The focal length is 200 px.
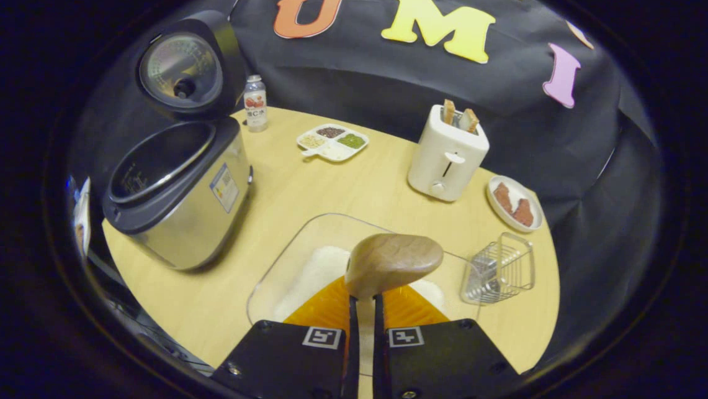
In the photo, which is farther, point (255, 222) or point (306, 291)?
point (255, 222)

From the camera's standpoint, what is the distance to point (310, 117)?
607mm

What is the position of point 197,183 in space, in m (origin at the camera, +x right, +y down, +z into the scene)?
(-0.159, -0.017, 0.155)

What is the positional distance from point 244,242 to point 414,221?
294 mm

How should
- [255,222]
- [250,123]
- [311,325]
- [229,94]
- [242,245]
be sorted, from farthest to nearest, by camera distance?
[250,123] > [255,222] > [242,245] > [229,94] > [311,325]

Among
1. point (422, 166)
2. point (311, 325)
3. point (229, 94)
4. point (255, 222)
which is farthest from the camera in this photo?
point (422, 166)

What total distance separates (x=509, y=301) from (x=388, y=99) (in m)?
0.713

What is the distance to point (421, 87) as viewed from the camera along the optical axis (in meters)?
0.527

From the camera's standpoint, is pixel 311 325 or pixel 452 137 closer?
pixel 311 325

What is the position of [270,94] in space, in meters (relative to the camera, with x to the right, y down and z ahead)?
(-0.355, -0.495, 0.675)

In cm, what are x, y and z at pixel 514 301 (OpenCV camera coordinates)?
(28.5, 21.2, 22.5)

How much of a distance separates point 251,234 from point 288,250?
0.234ft

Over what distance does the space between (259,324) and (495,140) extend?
0.798 meters

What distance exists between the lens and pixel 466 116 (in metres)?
0.367

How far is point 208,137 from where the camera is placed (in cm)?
18.4

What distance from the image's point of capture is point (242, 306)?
0.652ft

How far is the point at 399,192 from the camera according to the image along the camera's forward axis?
0.403m

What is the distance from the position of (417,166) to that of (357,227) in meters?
0.181

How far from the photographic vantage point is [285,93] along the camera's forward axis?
66.3 cm

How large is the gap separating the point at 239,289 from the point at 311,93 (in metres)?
0.730

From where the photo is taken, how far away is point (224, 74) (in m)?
0.159

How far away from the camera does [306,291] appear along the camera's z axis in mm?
217

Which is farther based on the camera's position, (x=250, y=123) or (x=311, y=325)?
(x=250, y=123)
